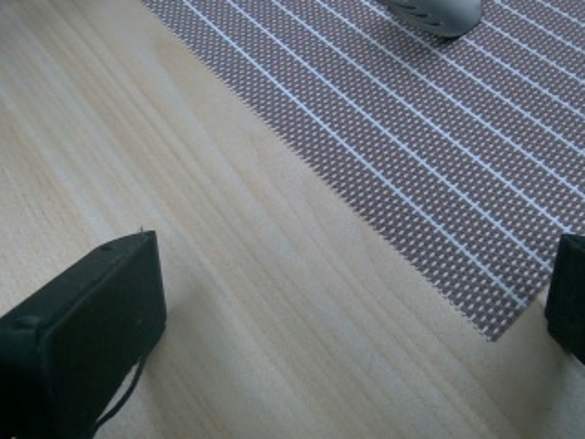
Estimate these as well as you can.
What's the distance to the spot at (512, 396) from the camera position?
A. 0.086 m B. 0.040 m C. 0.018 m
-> A. 0.086 m
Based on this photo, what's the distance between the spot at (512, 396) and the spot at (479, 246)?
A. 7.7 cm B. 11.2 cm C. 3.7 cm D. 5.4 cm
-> C. 3.7 cm
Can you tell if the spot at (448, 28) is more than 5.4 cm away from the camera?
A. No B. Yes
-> B. Yes
